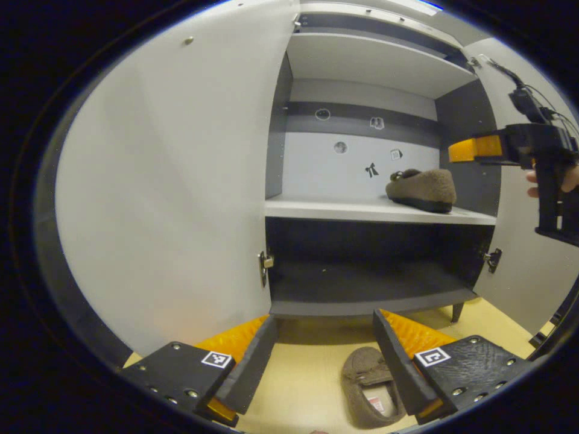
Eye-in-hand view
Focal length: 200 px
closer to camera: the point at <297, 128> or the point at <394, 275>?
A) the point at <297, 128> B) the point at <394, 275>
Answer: B)
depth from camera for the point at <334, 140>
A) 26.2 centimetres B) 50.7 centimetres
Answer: B)
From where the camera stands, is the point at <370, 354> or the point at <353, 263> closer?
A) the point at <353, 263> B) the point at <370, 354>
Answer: B)
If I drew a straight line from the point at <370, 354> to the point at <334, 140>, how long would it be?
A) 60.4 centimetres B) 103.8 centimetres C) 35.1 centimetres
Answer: A)
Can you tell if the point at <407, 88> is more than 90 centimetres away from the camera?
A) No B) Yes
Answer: A)
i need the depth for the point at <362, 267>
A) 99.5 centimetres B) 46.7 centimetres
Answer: B)
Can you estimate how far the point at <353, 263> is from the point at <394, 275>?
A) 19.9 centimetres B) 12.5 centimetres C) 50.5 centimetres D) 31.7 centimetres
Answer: B)
